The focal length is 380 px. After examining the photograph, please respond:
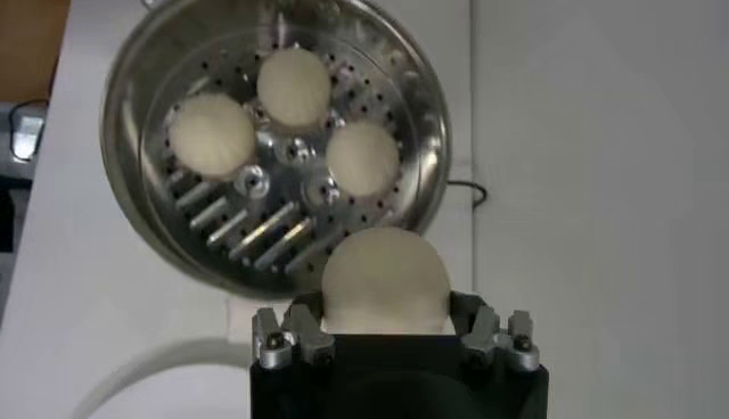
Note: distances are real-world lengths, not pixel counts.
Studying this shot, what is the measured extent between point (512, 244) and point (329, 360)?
1.335ft

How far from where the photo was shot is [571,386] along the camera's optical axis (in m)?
0.379

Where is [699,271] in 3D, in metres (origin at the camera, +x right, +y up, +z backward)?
(0.243, -0.042, -0.275)

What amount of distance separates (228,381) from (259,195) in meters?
0.241

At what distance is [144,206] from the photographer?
1.042ft

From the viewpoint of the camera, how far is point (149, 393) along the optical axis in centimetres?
43.4

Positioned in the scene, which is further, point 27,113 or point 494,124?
point 27,113

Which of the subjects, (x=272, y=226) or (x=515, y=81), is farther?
(x=515, y=81)

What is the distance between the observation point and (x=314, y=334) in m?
0.158

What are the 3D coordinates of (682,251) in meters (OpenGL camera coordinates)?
(0.242, -0.029, -0.288)

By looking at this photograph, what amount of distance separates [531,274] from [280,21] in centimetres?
40.4

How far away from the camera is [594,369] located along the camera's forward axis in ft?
1.166

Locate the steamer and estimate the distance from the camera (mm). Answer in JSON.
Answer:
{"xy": [138, 205], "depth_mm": 299}

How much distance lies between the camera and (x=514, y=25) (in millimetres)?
541

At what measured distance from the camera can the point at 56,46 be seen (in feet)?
3.819

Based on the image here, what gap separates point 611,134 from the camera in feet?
1.188

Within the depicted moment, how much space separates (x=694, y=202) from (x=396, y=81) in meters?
0.280
